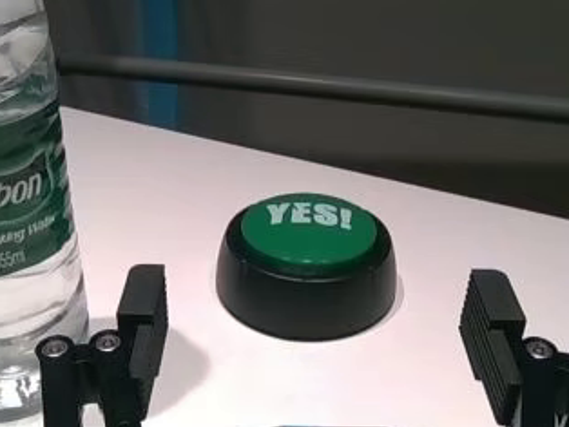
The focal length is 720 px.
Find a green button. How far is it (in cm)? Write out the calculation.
Location: (298, 228)
Endpoints: (241, 231), (376, 231)
Size in pixels = 376 - 241 = 135 px
True size ≈ 6.2 cm
Depth = focal length · true size / size in pixels = 720 · 6.2 / 135 = 33.1 cm
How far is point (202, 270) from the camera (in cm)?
37.7
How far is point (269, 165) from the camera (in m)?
0.486
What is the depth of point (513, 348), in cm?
15.2
